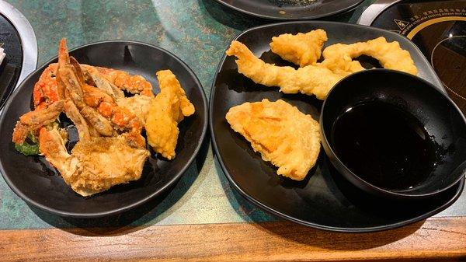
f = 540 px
For the dark dipping sauce located at column 384, row 145, the width is 8.7 cm.
Width-wise, the crab leg located at column 36, row 120 comes in at 1.5 cm.
The estimated depth of the dark dipping sauce located at column 384, row 145 from the camera is 43.4 cm.
